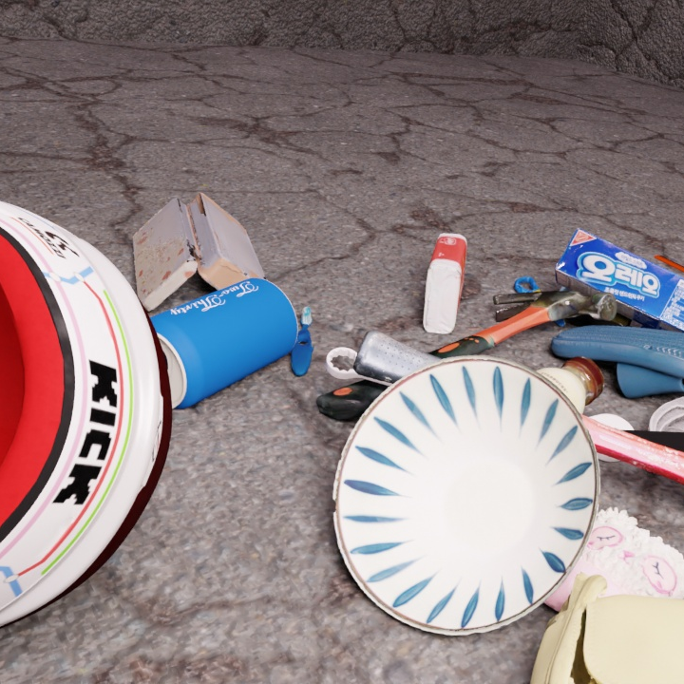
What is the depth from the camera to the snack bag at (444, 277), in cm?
95.2
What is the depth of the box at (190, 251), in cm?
96.0
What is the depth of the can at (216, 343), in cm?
75.2
